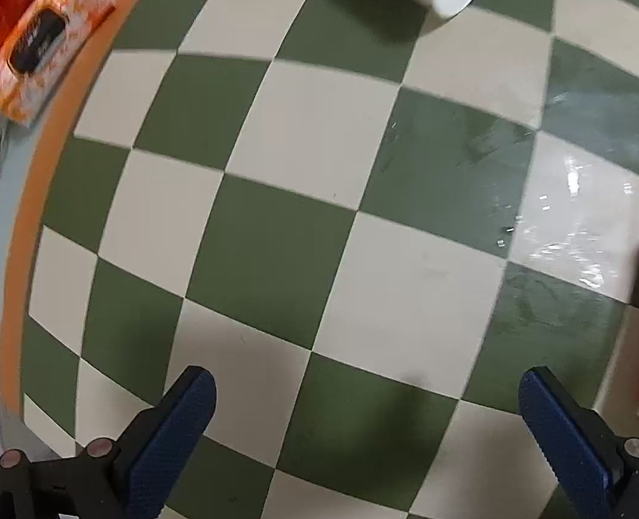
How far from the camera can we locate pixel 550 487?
149mm

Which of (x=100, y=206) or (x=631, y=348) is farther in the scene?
(x=100, y=206)

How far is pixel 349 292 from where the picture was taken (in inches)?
7.13

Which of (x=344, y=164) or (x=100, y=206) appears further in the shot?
(x=100, y=206)

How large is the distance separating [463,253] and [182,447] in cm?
14.7

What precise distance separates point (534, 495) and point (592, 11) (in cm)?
31.3

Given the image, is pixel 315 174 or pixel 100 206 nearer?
pixel 315 174

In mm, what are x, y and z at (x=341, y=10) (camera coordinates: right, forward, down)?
(9, 193, -155)

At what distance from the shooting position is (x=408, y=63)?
0.598 feet

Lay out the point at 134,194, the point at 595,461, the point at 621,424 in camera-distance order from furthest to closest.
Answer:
the point at 134,194, the point at 621,424, the point at 595,461

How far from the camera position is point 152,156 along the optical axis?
0.213m

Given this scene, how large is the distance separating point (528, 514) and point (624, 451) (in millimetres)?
149

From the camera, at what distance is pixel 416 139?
0.586 ft

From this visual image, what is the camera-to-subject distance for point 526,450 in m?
0.155

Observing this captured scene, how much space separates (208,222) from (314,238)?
6.2cm

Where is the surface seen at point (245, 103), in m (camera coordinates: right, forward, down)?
(-0.045, 0.201, -0.091)

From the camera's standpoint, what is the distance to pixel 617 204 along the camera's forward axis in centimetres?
15.2

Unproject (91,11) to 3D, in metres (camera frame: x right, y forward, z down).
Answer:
(-0.207, 0.222, -0.211)

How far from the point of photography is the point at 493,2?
173mm

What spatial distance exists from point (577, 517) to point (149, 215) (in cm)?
32.2

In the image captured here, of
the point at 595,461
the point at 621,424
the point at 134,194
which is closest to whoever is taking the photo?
the point at 595,461

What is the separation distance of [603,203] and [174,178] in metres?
0.245

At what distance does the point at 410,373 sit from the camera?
17.2cm
